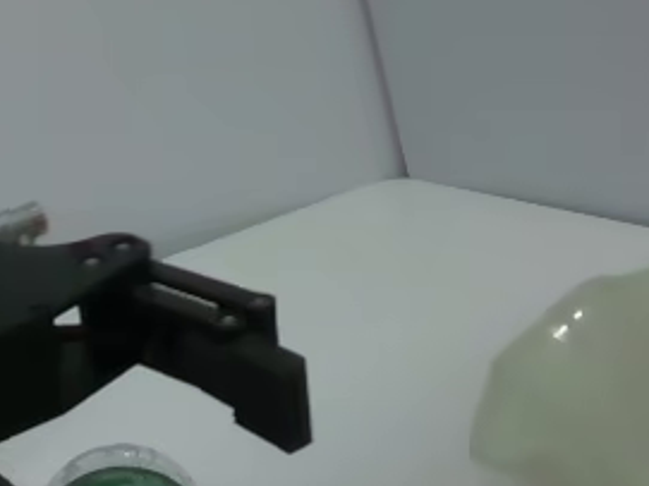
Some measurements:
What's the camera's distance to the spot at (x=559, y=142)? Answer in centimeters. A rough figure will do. 79
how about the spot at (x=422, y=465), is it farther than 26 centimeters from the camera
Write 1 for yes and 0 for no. 1
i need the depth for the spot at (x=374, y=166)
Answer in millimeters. 947
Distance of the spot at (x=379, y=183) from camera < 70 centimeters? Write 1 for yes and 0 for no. 0
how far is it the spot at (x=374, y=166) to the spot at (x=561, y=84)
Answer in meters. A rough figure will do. 0.20
